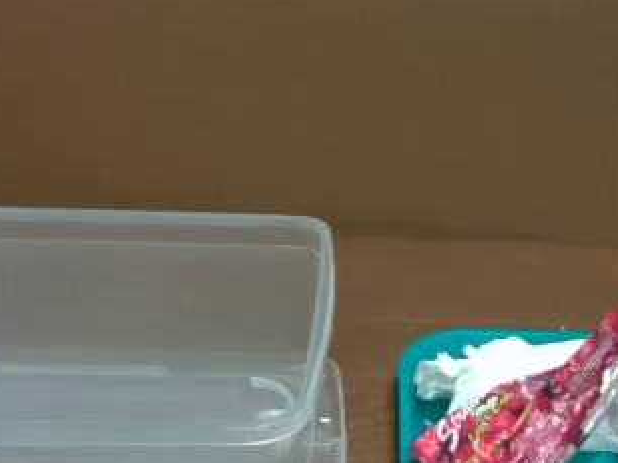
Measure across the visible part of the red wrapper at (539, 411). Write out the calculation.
True size ≈ 4.7 cm
Edges: (518, 379), (569, 458)
Size in pixels = √((569 − 518)² + (458 − 379)²) = 94 px
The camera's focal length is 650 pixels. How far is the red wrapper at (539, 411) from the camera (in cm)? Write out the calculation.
Distance from the camera = focal length × true size ÷ size in pixels = 650 × 4.7 ÷ 94 = 32.5 cm
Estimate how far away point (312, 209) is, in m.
0.612
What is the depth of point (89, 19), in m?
0.530
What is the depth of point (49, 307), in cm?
38.3
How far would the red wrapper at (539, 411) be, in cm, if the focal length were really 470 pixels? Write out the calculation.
Distance from the camera = focal length × true size ÷ size in pixels = 470 × 4.7 ÷ 94 = 23.5 cm
